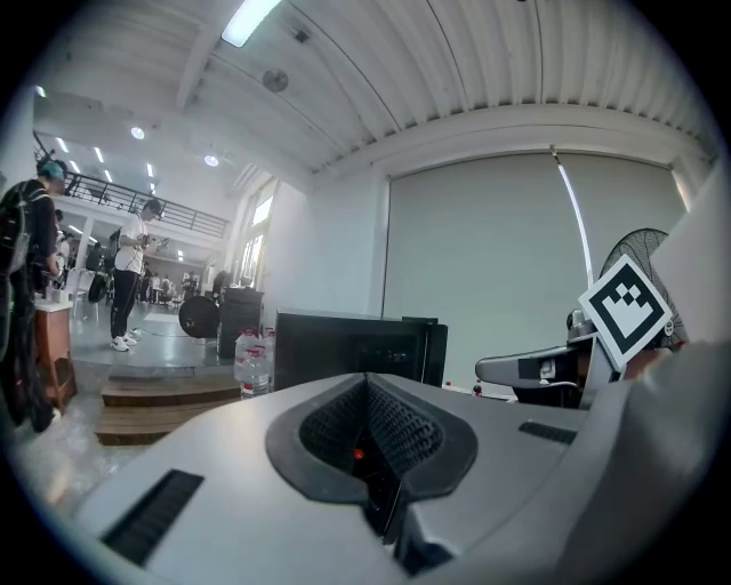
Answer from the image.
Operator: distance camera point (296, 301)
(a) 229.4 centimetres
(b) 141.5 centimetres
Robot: (a) 229.4 centimetres
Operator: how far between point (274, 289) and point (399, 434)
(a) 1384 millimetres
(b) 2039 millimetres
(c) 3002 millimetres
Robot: (c) 3002 millimetres
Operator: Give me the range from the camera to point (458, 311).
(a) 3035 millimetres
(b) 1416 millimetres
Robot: (b) 1416 millimetres
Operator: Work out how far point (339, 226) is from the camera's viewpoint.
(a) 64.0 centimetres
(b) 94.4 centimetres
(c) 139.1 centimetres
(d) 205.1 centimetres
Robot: (d) 205.1 centimetres
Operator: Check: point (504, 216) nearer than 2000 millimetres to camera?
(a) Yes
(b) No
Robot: (a) Yes
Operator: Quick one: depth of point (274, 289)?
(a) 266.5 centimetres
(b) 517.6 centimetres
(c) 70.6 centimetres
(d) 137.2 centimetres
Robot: (a) 266.5 centimetres
